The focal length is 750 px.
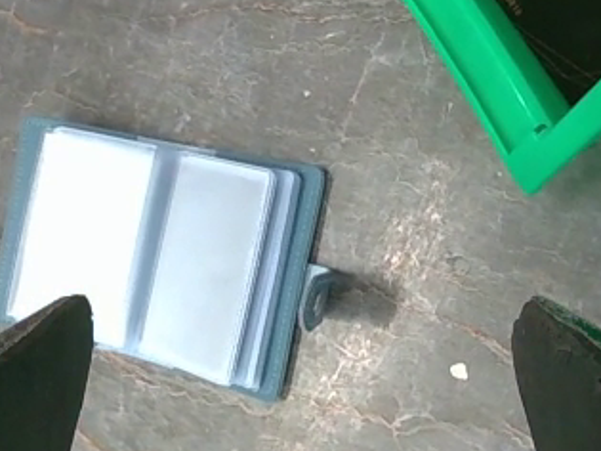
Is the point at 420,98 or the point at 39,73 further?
the point at 39,73

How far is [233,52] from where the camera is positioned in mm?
354

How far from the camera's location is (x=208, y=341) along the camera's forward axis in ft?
1.08

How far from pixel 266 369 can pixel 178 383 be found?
5.2cm

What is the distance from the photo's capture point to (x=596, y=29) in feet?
0.91

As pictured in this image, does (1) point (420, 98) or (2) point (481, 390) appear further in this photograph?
(1) point (420, 98)

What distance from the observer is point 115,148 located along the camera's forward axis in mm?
353

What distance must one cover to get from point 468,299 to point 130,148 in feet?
0.56

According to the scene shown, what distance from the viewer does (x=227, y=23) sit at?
0.36 m

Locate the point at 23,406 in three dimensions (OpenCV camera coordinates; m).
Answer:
(-0.043, 0.028, 0.116)

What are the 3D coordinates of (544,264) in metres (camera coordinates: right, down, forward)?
(0.092, 0.015, 0.281)

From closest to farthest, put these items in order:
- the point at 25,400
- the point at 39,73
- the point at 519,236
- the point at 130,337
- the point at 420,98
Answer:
the point at 25,400, the point at 519,236, the point at 420,98, the point at 130,337, the point at 39,73

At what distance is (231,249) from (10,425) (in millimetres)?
220

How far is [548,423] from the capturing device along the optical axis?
129 mm

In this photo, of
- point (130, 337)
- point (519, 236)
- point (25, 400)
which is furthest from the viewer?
point (130, 337)

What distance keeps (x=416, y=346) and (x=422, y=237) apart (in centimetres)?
4.4

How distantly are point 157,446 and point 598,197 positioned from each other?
226 mm

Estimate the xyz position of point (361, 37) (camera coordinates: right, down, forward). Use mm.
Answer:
(27, -82, 324)

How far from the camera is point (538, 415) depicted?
0.14m

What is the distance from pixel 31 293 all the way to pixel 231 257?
103 millimetres

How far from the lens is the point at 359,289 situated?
0.32m

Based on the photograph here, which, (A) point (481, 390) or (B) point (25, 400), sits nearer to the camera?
(B) point (25, 400)

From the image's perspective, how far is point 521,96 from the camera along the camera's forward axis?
24.7 cm
